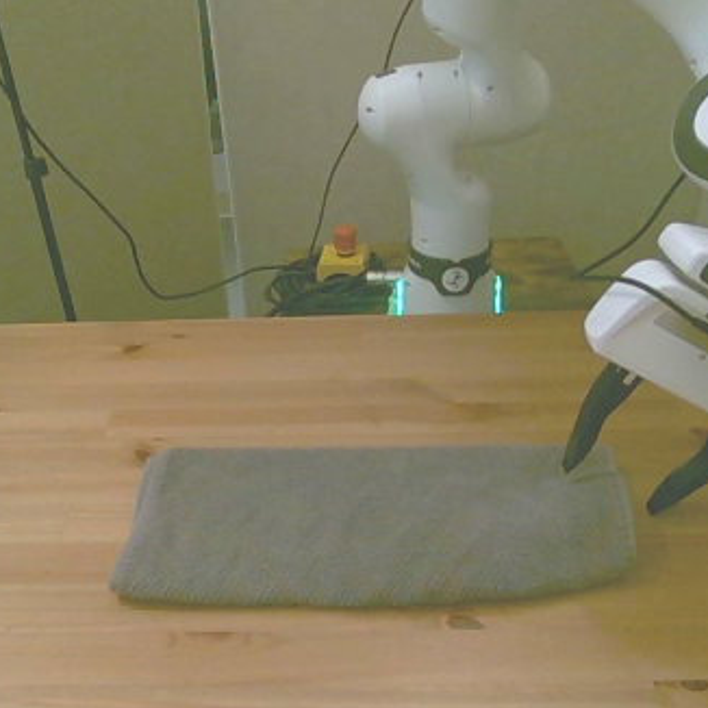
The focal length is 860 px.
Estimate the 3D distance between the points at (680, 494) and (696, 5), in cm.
40.1
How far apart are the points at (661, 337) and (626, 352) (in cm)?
2.6
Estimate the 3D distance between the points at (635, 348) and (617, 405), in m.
0.051
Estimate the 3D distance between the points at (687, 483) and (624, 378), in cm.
11.1
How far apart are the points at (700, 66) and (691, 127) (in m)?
0.158
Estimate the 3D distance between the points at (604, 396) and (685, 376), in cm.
5.7
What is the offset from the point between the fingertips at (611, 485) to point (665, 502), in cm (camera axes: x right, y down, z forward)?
4.1, 1.3, -0.8
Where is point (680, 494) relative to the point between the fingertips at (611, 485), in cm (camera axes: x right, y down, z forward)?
5.1, 0.5, -1.2
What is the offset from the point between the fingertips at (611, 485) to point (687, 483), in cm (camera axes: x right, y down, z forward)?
5.4, -0.4, -1.7
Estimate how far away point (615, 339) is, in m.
0.613
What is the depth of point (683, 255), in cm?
57.8
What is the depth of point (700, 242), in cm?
58.5
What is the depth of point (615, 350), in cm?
61.7
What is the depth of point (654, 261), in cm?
60.8
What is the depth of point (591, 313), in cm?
62.9
